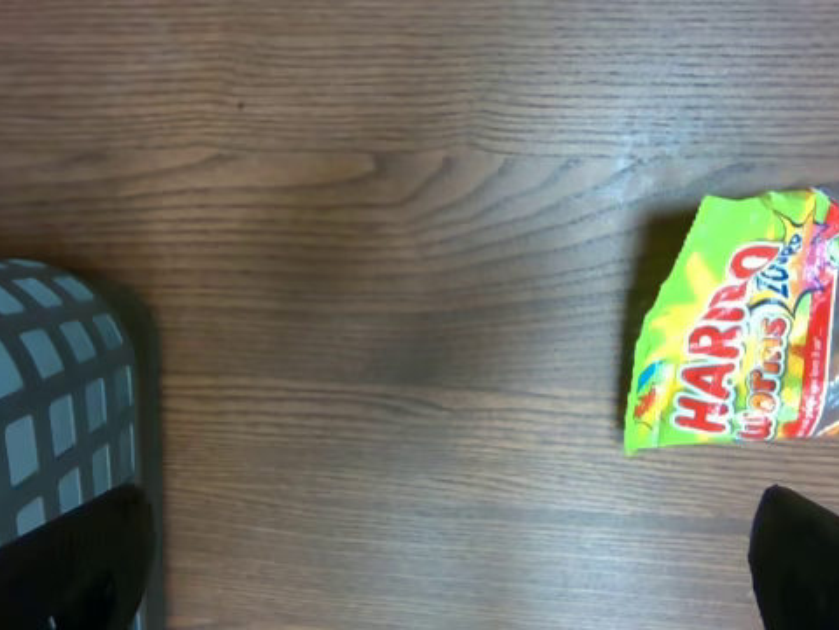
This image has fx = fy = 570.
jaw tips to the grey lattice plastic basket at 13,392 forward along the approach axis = 0.094 m.
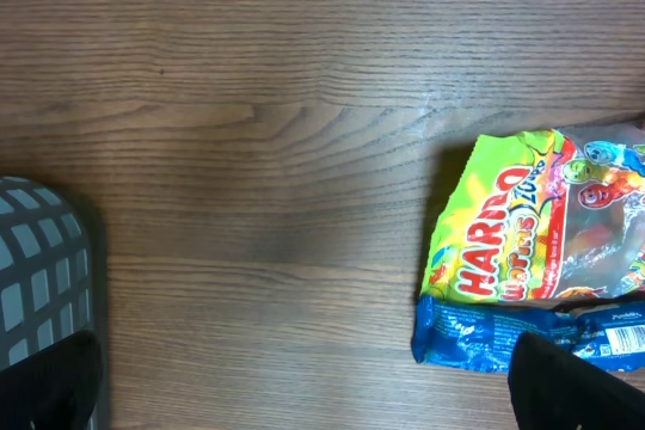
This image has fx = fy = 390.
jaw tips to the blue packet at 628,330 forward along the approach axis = 0.131 m.
